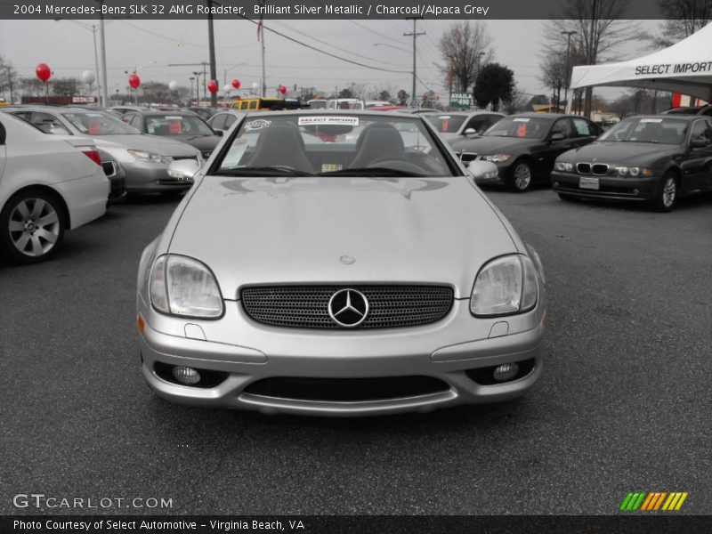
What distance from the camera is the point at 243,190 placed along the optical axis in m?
3.38

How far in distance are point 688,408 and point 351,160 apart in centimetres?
228

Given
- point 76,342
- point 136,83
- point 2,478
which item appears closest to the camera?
point 2,478

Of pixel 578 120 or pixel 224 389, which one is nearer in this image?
pixel 224 389

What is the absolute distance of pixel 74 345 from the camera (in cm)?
387

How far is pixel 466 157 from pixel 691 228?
4.63 meters

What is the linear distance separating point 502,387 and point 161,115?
11.6 meters

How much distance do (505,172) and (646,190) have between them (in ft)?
9.73

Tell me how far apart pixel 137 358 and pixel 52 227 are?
3102mm

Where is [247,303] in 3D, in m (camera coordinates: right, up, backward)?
(-0.42, -0.14, -2.51)

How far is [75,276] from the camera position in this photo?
18.3 feet

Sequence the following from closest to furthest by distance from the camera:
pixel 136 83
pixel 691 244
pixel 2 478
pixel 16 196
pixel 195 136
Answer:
pixel 2 478 → pixel 16 196 → pixel 691 244 → pixel 195 136 → pixel 136 83

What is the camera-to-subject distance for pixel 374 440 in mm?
2758

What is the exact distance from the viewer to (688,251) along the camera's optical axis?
22.6 feet

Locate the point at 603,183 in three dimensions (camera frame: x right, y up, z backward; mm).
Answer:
(3727, 1251, -9734)

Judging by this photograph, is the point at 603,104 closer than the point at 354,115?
No

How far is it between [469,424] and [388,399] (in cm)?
58

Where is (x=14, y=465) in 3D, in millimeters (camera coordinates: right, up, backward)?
(-1335, -778, -2531)

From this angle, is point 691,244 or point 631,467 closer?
point 631,467

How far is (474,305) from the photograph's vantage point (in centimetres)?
258

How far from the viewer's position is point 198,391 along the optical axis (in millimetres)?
2547

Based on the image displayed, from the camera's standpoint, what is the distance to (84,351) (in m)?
3.78

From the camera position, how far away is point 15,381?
3332mm
